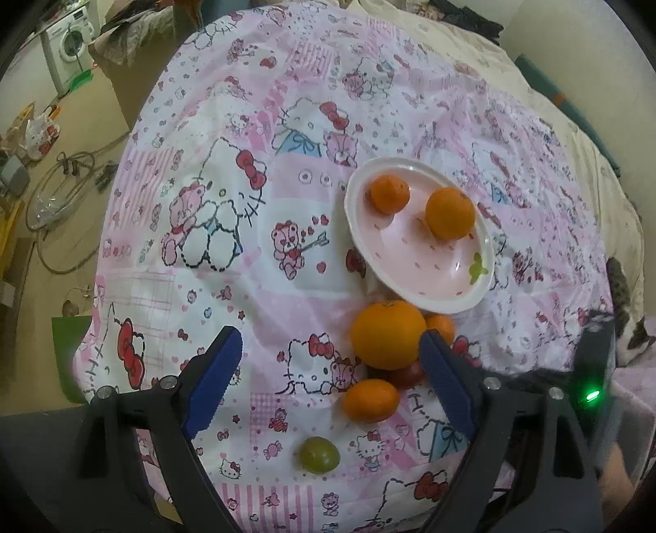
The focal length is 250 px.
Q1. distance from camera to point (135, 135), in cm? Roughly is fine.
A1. I'd say 21cm.

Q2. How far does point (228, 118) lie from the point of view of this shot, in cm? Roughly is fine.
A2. 24cm or so.

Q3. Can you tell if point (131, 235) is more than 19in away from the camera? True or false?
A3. False.

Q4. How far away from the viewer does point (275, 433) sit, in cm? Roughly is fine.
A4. Point (275, 433) sits about 16cm away.

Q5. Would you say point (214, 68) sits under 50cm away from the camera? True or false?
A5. True.

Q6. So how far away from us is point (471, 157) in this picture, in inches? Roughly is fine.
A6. Roughly 14in.

